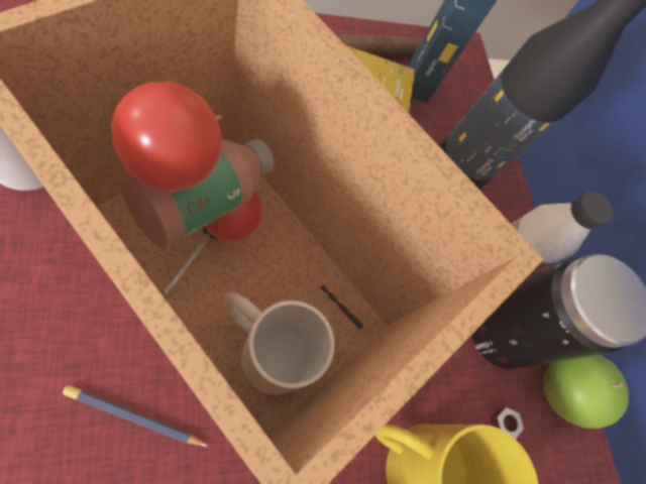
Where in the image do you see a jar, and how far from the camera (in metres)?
(566, 315), 0.353 metres

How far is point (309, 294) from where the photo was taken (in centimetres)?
45.1

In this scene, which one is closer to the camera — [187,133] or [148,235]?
[187,133]

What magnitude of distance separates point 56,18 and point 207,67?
0.450 feet

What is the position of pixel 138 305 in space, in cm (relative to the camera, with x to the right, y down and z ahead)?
(-8.5, 2.9, 20.2)

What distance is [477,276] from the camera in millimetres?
302

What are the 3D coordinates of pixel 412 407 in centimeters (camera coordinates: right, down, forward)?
(8.9, 16.6, 43.5)

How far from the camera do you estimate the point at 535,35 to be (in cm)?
39.0

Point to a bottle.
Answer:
(202, 200)

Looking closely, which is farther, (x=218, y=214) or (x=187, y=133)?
(x=218, y=214)

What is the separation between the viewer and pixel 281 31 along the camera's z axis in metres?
0.318

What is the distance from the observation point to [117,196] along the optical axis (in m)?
0.442

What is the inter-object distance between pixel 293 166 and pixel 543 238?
0.794 ft

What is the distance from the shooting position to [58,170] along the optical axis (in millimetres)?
216

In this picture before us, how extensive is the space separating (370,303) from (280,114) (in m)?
0.211

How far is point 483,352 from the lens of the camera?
461mm

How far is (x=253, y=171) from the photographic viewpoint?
351mm

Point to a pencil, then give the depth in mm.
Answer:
[131,415], 369 mm

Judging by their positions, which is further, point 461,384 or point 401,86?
point 401,86

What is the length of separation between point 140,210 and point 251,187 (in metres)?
0.085
